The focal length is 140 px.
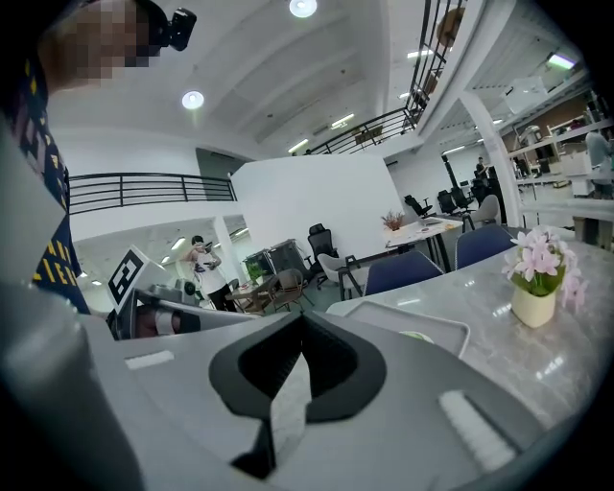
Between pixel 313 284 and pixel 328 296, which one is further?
pixel 313 284

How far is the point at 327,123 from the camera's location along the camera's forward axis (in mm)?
5260

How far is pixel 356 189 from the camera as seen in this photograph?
2.762 meters

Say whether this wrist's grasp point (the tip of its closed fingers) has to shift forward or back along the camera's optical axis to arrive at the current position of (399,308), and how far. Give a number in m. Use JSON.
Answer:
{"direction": "forward", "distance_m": 0.331}

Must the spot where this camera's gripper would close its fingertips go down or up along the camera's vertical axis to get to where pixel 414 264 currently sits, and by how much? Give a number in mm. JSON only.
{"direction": "down", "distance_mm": 65}

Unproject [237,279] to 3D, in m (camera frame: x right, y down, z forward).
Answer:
(-1.635, 0.954, 3.290)

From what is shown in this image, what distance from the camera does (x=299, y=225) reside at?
3354mm

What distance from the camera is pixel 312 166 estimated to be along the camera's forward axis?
3035mm

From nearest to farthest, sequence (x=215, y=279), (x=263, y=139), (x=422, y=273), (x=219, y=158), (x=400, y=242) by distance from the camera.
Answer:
(x=422, y=273)
(x=400, y=242)
(x=215, y=279)
(x=219, y=158)
(x=263, y=139)

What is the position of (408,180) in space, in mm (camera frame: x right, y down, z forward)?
(3543, -2045, 4118)

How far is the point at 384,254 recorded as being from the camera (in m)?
2.713

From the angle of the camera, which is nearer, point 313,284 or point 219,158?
point 313,284

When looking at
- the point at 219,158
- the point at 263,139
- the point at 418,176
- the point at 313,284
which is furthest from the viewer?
the point at 263,139

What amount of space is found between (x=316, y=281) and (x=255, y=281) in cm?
149.8

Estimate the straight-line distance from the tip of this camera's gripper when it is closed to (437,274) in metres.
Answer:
0.777

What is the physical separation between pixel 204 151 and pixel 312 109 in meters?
4.311

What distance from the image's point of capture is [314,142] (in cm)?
576.3

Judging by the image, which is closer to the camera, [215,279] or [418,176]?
[215,279]

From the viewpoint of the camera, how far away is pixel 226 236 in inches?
142.74

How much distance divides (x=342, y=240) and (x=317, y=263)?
741 millimetres

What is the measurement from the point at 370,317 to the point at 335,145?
198.01 inches

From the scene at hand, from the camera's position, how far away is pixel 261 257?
11.056ft

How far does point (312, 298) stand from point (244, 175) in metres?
3.785

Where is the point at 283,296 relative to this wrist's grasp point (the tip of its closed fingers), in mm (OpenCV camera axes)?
(-284, 729, 1816)

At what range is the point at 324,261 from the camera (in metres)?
1.618

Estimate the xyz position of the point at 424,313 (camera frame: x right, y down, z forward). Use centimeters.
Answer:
(38.3, 23.2, 35.4)

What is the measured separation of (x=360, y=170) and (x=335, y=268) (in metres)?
2.231
